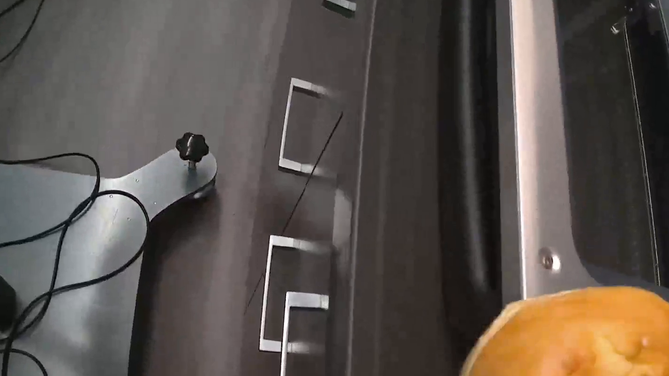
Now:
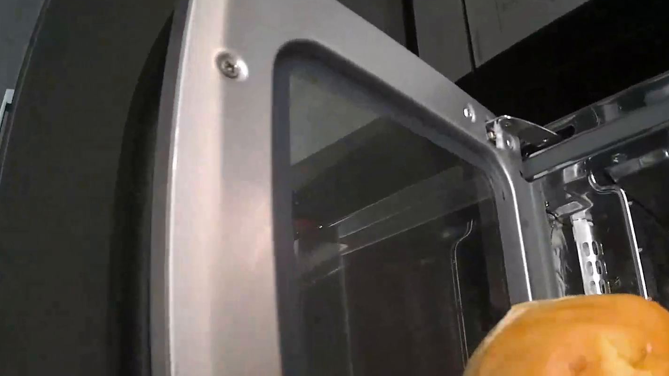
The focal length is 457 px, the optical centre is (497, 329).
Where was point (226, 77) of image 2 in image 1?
out of view
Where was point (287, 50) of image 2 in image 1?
out of view
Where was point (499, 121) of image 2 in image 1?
out of view
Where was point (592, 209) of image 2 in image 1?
out of view
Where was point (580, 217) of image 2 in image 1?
out of view
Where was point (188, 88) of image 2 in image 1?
out of view
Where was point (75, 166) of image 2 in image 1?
out of view
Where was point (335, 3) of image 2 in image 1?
out of view
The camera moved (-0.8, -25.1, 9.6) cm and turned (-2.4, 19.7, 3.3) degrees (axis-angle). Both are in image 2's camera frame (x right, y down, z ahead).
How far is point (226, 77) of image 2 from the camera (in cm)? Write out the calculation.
In image 1: out of view, so can't triangulate
Depth by eye: about 11.0 cm
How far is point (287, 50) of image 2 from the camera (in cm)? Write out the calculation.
In image 1: out of view, so can't triangulate
Depth by eye: about 13.1 cm
